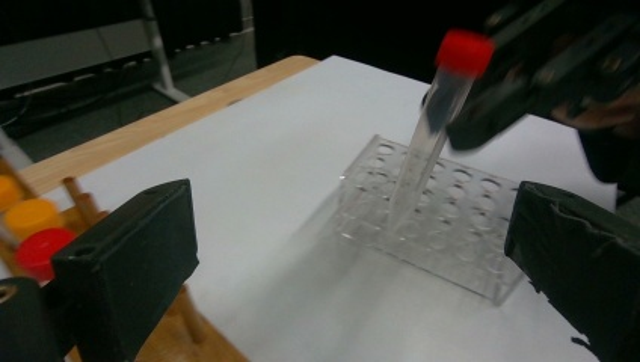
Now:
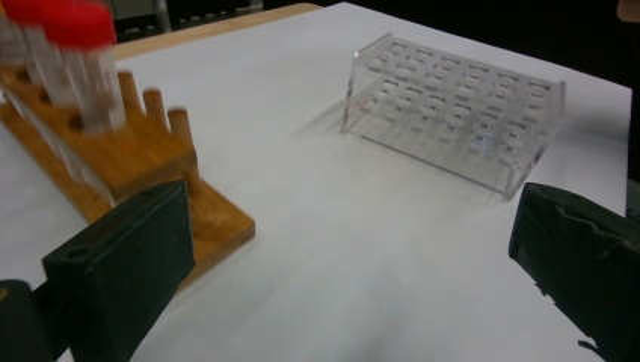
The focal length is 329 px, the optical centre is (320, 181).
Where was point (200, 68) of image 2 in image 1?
[197, 159]
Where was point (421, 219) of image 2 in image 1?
[414, 338]
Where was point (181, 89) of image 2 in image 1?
hidden
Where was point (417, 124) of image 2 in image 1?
[407, 229]
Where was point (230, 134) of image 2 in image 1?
[228, 245]
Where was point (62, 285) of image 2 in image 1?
on the gripper
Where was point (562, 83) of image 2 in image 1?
hidden
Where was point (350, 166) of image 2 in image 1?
[345, 276]
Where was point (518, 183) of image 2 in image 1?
[506, 292]
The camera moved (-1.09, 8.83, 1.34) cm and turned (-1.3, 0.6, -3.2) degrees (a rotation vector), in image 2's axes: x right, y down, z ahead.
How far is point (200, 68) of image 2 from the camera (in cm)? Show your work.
Match in image 1: (197, 159)
Lens distortion: small
With the camera's turn undone = (197, 159) rotated by (1.3, -0.6, 3.2) degrees = (194, 144)
Disparity in y = 144 - 68 = 76 px
Pixels from centre = 144 - 181 = -37 px
Depth = (focal length * move down - pixels from centre * move ahead) / disparity = (329 * 8.83 - (-37) * 1.34) / 76 = (2905.07 - (-49.58)) / 76 = 2954.65 / 76 = 38.9 cm
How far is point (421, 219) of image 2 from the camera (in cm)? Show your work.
Match in image 1: (414, 338)
Lens distortion: small
With the camera's turn undone = (414, 338) rotated by (1.3, -0.6, 3.2) degrees = (401, 333)
Disparity in y = 333 - 219 = 114 px
Pixels from centre = 333 - 181 = 152 px
Depth = (focal length * move down - pixels from centre * move ahead) / disparity = (329 * 8.83 - 152 * 1.34) / 114 = (2905.07 - 203.68) / 114 = 2701.39 / 114 = 23.7 cm
